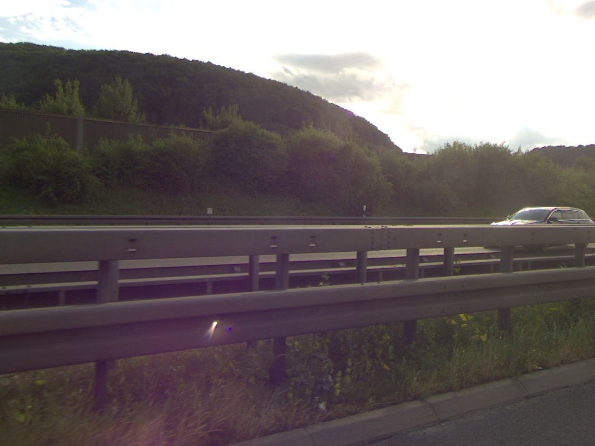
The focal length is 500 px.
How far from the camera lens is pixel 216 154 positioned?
27.2 meters

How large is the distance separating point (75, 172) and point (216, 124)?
12.7 meters

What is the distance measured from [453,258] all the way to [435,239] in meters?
2.21

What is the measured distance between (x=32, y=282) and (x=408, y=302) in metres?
3.19

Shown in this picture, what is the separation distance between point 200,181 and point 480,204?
21410 millimetres

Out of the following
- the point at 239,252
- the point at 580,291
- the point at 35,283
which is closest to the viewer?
the point at 239,252

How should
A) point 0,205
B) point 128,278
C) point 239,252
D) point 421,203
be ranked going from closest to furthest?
point 239,252, point 128,278, point 0,205, point 421,203

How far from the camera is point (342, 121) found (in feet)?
131

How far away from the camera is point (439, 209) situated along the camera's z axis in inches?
1328

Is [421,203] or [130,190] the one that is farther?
[421,203]

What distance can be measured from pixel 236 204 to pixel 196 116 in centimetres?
1022

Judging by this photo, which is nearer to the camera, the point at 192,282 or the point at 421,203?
the point at 192,282

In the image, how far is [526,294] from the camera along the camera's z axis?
4.80 m

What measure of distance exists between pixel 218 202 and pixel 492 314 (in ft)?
71.6

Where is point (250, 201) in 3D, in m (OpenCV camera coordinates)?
(-2.60, -1.13, 27.21)

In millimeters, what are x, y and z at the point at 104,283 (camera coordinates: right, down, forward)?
(-1611, 481, 4162)

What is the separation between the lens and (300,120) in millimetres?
39302

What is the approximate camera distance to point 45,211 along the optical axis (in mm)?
21062

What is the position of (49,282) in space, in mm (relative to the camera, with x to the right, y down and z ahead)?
(-2076, 474, 4169)

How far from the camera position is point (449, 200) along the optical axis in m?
32.9

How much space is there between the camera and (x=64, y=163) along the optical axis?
22.0 m

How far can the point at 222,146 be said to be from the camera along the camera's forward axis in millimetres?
26975

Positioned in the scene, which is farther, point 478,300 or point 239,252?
point 478,300
